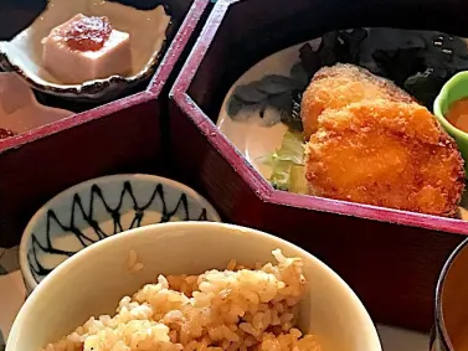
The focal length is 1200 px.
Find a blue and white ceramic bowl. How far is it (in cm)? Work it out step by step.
Location: (102, 216)
Endpoints: (20, 246), (191, 189)
Size in pixels = sqrt((191 - 20)^2 + (246 - 189)^2) = 180 px
Real size ≈ 6.6 cm
Distance from the camera = focal length * real size / size in pixels = 1200 * 6.6 / 180 = 44.0 cm
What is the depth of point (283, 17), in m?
0.496
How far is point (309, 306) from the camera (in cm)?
37.6
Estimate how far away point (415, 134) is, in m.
0.436
